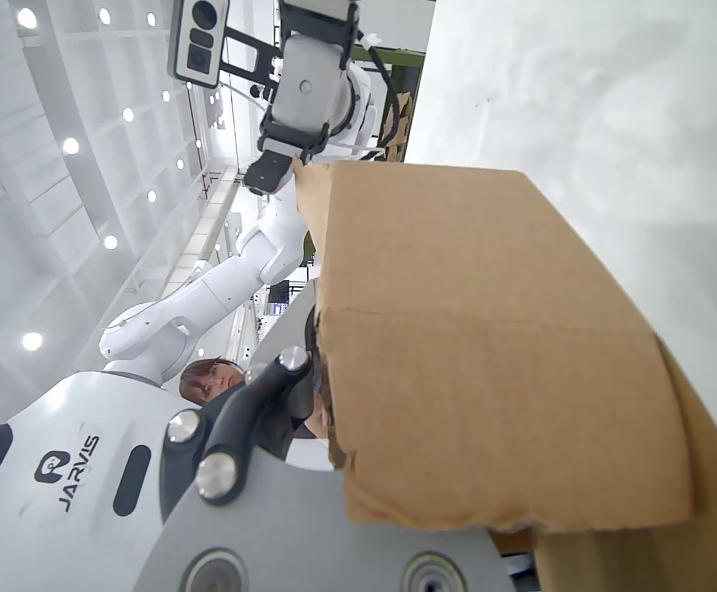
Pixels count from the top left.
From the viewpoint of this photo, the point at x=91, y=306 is 412.1 centimeters away.
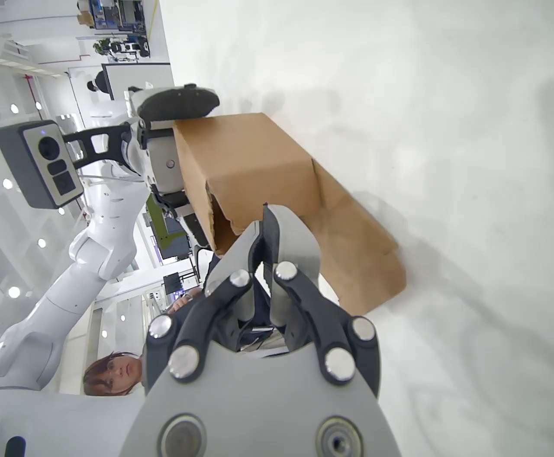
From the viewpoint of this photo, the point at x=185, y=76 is 38.1 centimeters away.
